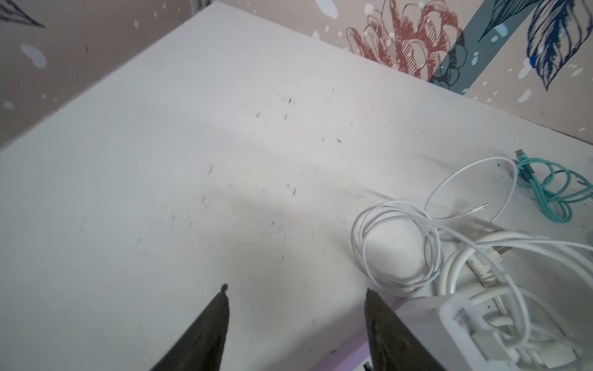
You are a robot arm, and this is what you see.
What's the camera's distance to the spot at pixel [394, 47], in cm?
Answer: It's 46 cm away.
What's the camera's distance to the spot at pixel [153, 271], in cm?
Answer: It's 18 cm away.
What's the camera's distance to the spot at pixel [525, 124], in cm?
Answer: It's 44 cm away.
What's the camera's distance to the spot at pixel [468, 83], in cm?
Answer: It's 47 cm away.
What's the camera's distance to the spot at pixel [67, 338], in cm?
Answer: It's 15 cm away.
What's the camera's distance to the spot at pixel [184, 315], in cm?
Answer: It's 17 cm away.
